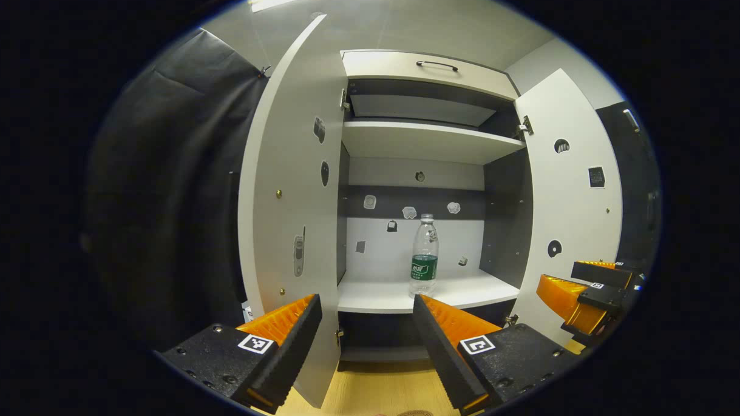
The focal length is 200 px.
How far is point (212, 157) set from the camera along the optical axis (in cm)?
47.7

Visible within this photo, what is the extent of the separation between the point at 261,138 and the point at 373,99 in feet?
1.687

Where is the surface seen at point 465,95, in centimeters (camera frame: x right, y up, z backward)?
(26.5, 35.8, -40.7)

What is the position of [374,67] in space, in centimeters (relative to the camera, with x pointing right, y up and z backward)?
(1.2, 40.5, -36.9)

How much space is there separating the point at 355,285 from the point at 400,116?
2.113ft

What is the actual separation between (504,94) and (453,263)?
0.650 m

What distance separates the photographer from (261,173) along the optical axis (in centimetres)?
11.6

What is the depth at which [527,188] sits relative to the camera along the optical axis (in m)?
0.378

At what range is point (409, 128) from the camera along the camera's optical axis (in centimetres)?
39.4

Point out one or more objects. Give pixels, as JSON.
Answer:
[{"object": "clear plastic bottle", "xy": [425, 255]}]

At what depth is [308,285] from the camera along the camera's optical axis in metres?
0.199

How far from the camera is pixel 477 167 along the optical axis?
62.2cm

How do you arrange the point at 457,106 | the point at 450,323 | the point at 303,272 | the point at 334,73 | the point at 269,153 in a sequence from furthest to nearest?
the point at 457,106 > the point at 334,73 > the point at 303,272 > the point at 269,153 > the point at 450,323

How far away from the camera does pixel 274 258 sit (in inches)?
5.21

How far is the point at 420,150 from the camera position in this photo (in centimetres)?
54.2

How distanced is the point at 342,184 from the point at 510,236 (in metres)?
0.511

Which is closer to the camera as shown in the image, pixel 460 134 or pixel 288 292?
pixel 288 292

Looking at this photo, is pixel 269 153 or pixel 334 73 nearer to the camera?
pixel 269 153
